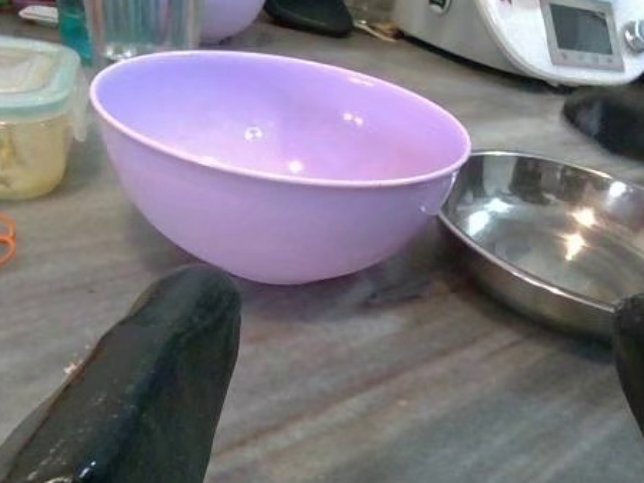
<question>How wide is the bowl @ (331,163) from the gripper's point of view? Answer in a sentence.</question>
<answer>Measured across, the bowl @ (331,163) comes to 120 millimetres.</answer>
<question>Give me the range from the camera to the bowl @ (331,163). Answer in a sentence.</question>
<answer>From where the picture was taken, the bowl @ (331,163) is about 292 millimetres away.</answer>
